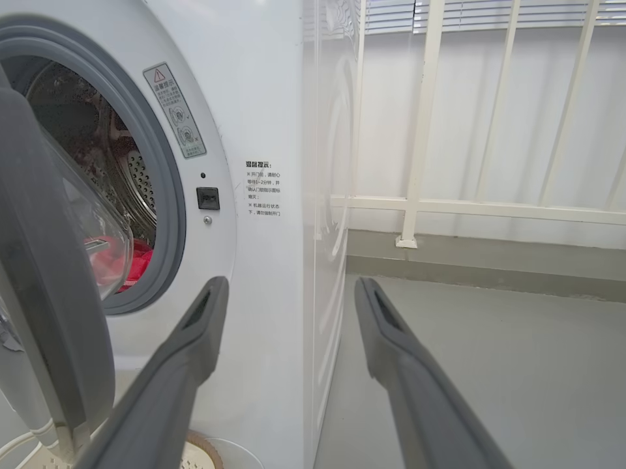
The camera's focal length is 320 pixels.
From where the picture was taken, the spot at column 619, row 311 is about 38.4 in away.
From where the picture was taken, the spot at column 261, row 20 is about 9.1 in away.
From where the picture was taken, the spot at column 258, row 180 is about 10.7 in away.
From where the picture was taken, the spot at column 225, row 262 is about 12.9 in away.
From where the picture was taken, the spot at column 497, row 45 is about 42.7 in away.
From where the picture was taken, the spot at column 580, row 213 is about 43.5 in away.
